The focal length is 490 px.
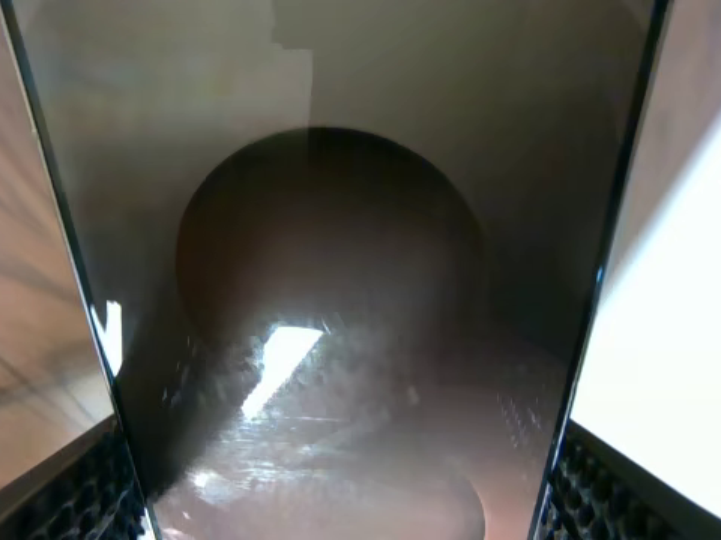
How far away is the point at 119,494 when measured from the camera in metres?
0.080

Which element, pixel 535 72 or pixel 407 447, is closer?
pixel 535 72

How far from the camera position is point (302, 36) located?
61mm

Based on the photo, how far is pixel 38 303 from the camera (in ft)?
0.887

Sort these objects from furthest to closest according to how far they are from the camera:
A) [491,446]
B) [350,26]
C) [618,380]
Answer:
[618,380], [491,446], [350,26]

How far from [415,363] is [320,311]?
0.018m

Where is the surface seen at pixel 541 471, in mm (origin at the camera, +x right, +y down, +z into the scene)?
(33, 37, 88)

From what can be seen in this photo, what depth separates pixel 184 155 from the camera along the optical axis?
68 mm

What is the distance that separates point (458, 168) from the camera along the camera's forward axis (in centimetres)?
6.7

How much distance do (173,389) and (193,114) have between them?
0.047 meters

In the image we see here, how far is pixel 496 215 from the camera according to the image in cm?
6.9

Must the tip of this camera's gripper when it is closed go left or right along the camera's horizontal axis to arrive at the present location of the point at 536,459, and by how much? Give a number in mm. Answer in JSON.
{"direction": "right", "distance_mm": 34}

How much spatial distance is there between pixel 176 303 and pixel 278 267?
1.8cm

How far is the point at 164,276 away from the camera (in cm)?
7.5

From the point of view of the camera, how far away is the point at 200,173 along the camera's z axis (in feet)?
0.226

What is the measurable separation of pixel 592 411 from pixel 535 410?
3.147 feet

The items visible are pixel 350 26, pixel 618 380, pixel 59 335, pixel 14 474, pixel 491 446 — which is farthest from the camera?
pixel 618 380

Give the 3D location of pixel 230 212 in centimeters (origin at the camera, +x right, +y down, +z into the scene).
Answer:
(-1.9, -0.8, 7.1)

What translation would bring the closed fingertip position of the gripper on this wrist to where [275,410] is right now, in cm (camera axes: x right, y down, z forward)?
(-1.3, -0.9, -1.0)

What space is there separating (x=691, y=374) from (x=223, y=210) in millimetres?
740

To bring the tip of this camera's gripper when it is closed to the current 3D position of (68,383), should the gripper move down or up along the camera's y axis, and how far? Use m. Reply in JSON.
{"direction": "down", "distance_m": 0.045}

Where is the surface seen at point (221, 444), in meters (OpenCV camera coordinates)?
(-0.026, 0.032, 0.089)

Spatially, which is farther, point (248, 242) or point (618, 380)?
point (618, 380)

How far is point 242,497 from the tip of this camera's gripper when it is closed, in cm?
2.4

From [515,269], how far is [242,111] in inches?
1.75

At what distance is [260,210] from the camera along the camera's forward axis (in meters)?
0.071
